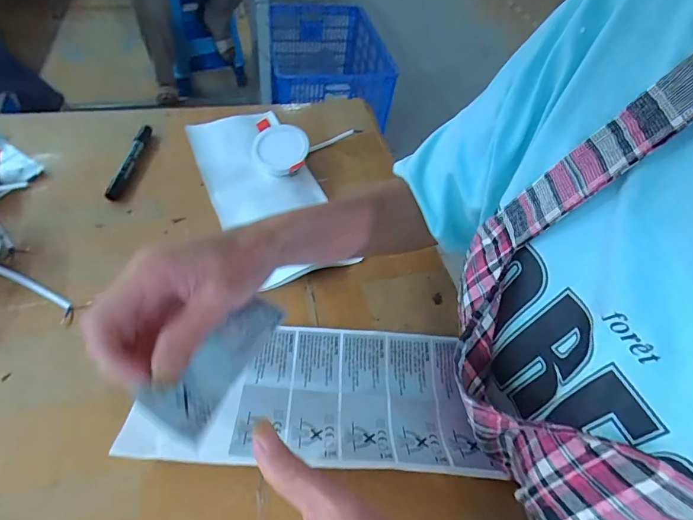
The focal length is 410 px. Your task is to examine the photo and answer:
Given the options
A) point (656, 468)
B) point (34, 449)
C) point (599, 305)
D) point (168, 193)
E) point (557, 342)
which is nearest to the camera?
point (656, 468)

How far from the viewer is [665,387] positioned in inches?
7.15

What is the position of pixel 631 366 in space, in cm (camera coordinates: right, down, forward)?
(12.8, 4.8, 19.1)

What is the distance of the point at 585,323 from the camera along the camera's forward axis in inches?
8.63

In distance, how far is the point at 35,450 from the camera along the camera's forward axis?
295mm

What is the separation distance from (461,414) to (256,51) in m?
1.728

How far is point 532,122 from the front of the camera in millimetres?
253

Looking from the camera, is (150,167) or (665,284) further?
(150,167)

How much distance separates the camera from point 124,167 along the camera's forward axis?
19.29 inches

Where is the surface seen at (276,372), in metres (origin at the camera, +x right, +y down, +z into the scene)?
(-0.063, 0.100, 0.360)

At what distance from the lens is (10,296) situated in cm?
37.8

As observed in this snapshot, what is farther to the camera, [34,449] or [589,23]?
[34,449]

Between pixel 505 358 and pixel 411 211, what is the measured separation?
15.6 centimetres

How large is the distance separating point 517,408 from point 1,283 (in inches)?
18.46

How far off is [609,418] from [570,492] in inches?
1.63

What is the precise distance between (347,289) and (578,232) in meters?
0.248

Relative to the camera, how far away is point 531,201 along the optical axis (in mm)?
237

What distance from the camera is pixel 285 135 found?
0.531m

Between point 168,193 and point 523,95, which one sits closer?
point 523,95

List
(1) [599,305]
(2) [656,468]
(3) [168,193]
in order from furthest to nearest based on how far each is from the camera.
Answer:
(3) [168,193] → (1) [599,305] → (2) [656,468]

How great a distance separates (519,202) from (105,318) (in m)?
0.234

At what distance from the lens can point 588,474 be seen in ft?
0.634

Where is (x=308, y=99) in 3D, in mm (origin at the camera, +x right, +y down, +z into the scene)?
(-159, -652, 1647)
